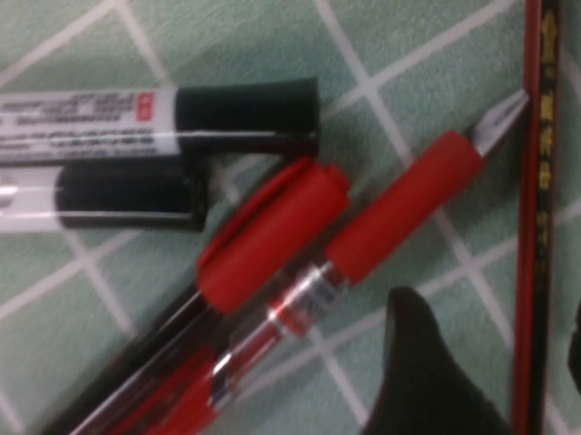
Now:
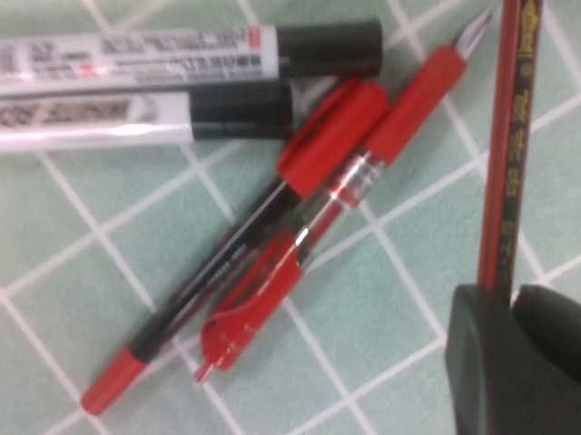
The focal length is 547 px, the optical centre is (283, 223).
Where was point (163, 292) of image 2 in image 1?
[38, 419]
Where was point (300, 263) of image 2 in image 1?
[213, 399]
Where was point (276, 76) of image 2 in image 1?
[176, 154]
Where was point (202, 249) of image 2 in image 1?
[90, 367]
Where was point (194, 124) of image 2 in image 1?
[62, 213]
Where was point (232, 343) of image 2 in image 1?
out of view
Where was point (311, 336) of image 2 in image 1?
out of view
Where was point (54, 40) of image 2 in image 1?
out of view
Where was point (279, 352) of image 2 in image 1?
out of view
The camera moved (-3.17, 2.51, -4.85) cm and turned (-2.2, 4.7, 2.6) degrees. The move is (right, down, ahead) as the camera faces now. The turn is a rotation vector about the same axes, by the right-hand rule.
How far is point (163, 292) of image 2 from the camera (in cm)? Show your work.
Same point in image 1: (38, 419)
Lens distortion: small
Corrected for the turn = (38, 419) rotated by (2.2, -4.7, -2.6) degrees = (-5, 415)
Disparity in x = -5 - 163 = -168 px
Pixels from centre = -5 - 283 = -288 px
Depth = (focal length * move right - pixels from centre * move ahead) / disparity = (547 * (-3.17) - (-288) * (-4.85)) / (-168) = (-1733.99 - 1396.8) / (-168) = -3130.79 / (-168) = 18.6 cm
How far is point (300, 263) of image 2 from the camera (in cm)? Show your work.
Same point in image 1: (213, 399)
Lens distortion: small
Corrected for the turn = (213, 399) rotated by (2.2, -4.7, -2.6) degrees = (176, 382)
Disparity in x = 176 - 300 = -124 px
Pixels from centre = 176 - 283 = -107 px
Depth = (focal length * move right - pixels from centre * move ahead) / disparity = (547 * (-3.17) - (-107) * (-4.85)) / (-124) = (-1733.99 - 518.95) / (-124) = -2252.94 / (-124) = 18.2 cm
